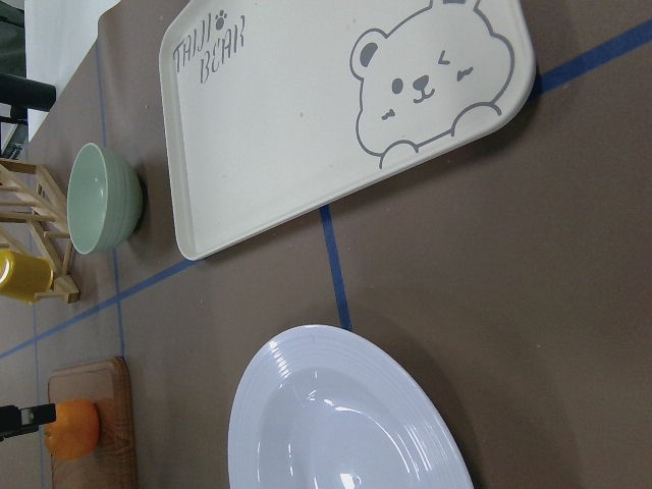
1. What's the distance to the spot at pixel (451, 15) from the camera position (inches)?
Roughly 11.3 in from the viewpoint.
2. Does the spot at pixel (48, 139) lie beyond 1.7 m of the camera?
No.
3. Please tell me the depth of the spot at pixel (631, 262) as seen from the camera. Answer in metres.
Estimated at 0.220 m.
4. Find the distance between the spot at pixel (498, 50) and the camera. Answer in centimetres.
Roughly 26.4 cm from the viewpoint.
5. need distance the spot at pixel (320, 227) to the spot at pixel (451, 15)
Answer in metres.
About 0.169 m, straight-line.
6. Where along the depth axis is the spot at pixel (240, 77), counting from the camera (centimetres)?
43.9 cm, roughly.
